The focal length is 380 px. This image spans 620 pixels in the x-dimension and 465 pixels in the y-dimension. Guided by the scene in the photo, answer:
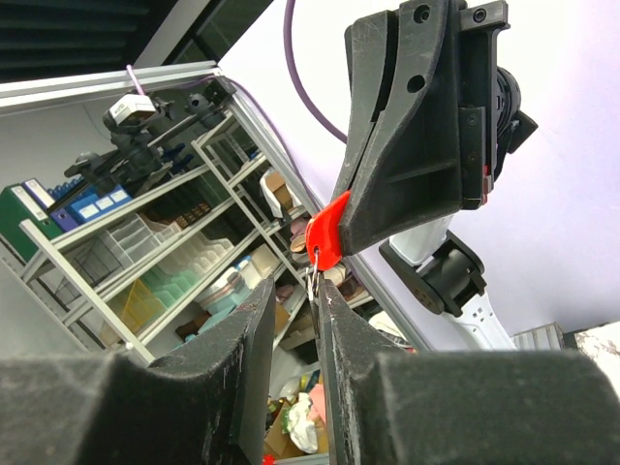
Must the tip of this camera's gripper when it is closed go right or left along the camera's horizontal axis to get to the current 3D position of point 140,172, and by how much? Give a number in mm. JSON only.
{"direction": "left", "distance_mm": 317}

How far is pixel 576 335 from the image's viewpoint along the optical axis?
2.579 ft

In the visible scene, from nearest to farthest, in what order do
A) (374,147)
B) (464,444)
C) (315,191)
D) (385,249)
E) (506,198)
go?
1. (464,444)
2. (374,147)
3. (385,249)
4. (506,198)
5. (315,191)

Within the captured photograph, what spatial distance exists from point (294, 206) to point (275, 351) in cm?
114.5

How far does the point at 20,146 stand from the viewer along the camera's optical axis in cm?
246.5

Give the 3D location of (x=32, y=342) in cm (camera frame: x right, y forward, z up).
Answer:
(-155.2, 208.1, -59.6)

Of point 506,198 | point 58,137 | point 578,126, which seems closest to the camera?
point 578,126

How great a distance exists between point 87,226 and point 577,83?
207.5cm

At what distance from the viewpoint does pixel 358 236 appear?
0.497 ft

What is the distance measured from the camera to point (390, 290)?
0.95 metres

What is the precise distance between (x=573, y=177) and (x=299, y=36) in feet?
1.94

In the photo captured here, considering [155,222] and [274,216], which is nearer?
[155,222]

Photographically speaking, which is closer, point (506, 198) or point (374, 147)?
point (374, 147)

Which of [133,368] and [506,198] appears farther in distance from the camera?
[506,198]

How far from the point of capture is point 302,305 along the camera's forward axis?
291.8 cm

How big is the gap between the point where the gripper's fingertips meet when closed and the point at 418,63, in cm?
11.2

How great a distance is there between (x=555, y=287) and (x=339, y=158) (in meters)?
0.54

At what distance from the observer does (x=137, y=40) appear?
2.82 m

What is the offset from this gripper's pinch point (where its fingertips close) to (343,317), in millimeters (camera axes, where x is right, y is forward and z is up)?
(14, -48, -2)

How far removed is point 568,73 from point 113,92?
74.6 centimetres

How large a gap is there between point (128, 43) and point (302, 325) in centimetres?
252.7

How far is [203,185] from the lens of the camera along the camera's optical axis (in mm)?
2826

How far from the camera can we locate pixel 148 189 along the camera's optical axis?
2575mm

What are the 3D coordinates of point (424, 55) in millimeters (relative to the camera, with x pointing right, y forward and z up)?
(50, 168, 79)

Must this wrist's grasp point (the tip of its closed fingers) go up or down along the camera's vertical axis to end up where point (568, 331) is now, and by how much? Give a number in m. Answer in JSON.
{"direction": "down", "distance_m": 0.197}

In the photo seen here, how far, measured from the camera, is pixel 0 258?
197.8 centimetres

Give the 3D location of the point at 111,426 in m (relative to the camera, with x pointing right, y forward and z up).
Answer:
(-0.021, 0.038, -0.020)
